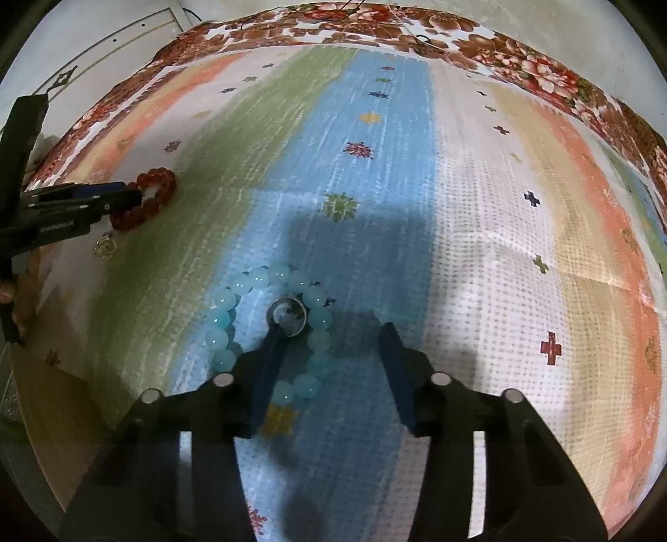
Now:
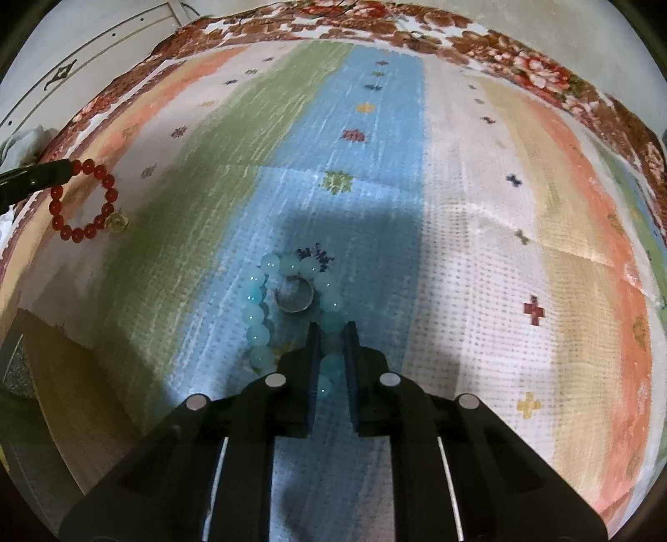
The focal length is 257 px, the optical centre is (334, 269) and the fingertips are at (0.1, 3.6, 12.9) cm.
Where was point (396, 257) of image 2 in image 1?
[401, 304]
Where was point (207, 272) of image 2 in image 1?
[198, 311]
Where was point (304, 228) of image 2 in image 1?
[302, 265]
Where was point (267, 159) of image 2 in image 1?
[262, 180]
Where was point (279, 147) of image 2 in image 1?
[275, 165]
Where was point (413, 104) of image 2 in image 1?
[422, 114]
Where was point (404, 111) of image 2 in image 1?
[412, 122]
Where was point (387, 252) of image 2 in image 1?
[392, 298]
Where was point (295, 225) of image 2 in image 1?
[292, 261]
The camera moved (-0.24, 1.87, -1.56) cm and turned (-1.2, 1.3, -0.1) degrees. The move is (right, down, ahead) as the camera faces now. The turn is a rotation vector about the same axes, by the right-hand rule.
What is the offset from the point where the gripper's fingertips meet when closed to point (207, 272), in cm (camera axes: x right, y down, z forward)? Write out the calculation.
In image 1: (198, 311)
Lens distortion: too large to triangulate
Depth ≈ 13.8 cm
Right of the camera ≈ -7.5 cm
Down from the camera ≈ 0.2 cm
Offset = (right, down, depth) - fingertips = (-7.5, 0.2, 13.8) - (0.1, 3.6, 12.9) = (-7.6, -3.4, 0.9) cm
Between the fingers? no
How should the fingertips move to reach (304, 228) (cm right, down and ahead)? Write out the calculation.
In image 1: (302, 265)
Lens distortion: small
With the camera's turn undone = (302, 265) rotated by (1.2, -1.3, 0.1) degrees = (296, 260)
Disparity in y = 260 - 228 = 32 px
Pixels from centre = 260 - 269 = -9 px
Depth = (focal length · move down - pixels from centre · move ahead) / disparity = (257 · 1.87 - (-9) · (-1.56)) / 32 = (480.59 - 14.04) / 32 = 466.55 / 32 = 14.6 cm
Right of the camera = (x - centre x) · depth / focal length = (304 - 334) · 14.6 / 257 = -1.7 cm
Down from the camera = (y - centre y) · depth / focal length = (228 - 269) · 14.6 / 257 = -2.3 cm
Offset = (right, down, depth) - fingertips = (-1.7, -2.3, 14.6) - (0.1, 3.6, 12.9) = (-1.8, -5.9, 1.7) cm
Between the fingers? no
